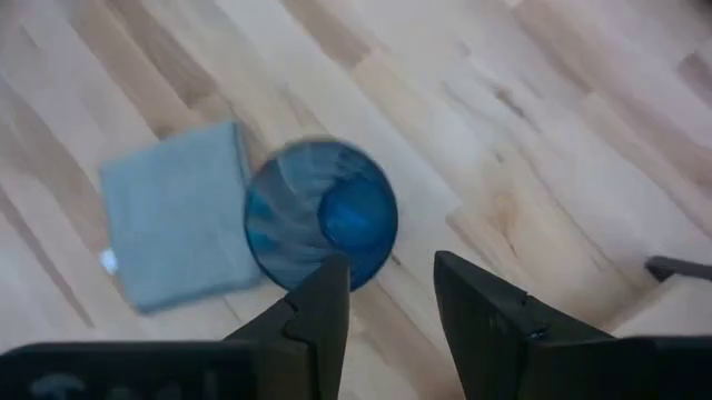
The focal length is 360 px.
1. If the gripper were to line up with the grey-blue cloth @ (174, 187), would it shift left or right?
left
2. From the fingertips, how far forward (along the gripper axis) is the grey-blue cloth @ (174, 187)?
approximately 8.6 inches
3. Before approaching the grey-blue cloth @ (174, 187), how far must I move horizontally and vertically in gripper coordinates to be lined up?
left: 7.1 inches, down: 1.9 inches
